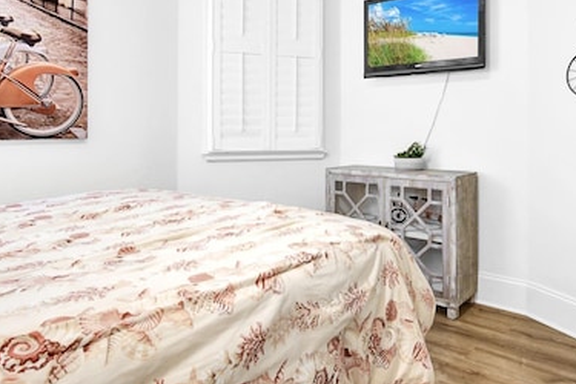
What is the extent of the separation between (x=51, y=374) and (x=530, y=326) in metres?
2.38

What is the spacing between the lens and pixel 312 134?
3281 mm

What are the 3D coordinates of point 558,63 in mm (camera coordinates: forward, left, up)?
(2216, -1460, 688)

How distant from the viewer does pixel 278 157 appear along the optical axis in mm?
3244

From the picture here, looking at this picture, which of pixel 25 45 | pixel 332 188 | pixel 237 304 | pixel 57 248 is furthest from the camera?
pixel 332 188

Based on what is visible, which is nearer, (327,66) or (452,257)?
(452,257)

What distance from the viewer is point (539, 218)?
7.92ft

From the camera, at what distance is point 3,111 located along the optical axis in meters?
2.32

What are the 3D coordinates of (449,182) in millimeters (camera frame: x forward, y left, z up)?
(2421, -899, 58)

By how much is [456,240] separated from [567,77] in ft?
3.47

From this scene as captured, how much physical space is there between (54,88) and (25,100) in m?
0.15

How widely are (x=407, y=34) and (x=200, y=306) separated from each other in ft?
8.29

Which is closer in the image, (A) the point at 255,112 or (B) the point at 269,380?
(B) the point at 269,380

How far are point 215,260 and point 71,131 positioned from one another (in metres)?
1.79

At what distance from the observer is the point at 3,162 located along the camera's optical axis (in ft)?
7.75

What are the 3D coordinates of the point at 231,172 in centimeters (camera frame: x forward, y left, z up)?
(316, 38, 15)

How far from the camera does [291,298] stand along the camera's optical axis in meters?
1.07

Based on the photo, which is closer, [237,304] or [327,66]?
[237,304]

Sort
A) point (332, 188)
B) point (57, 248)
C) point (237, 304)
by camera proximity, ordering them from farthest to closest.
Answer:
point (332, 188)
point (57, 248)
point (237, 304)

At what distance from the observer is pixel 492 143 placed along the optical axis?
8.58 feet

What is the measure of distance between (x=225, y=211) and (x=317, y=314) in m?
0.69

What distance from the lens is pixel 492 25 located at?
99.9 inches

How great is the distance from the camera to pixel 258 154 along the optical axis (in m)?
3.18
